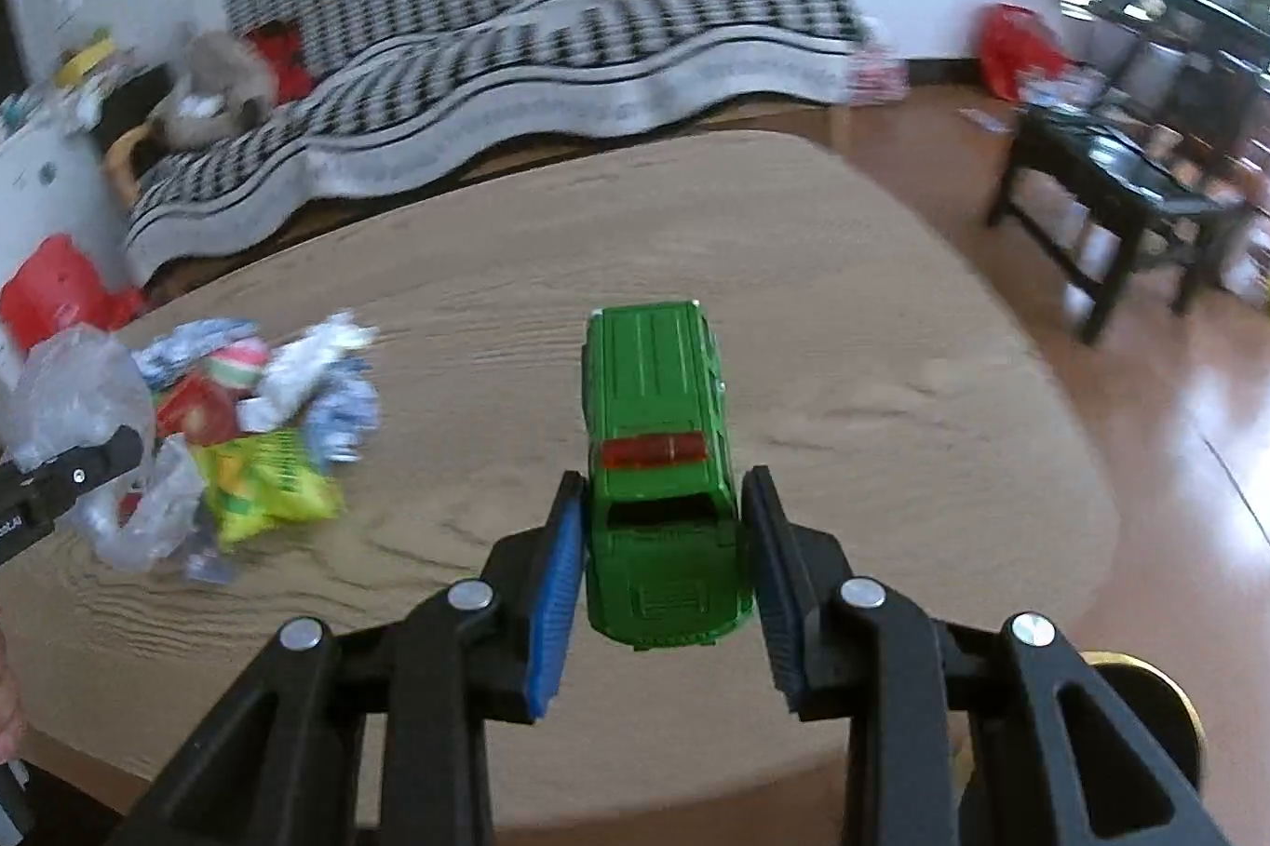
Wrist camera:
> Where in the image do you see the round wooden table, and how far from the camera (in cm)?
(850,316), 33.2 cm
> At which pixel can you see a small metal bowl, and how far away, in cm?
small metal bowl not found
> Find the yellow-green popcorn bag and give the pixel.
(267,483)
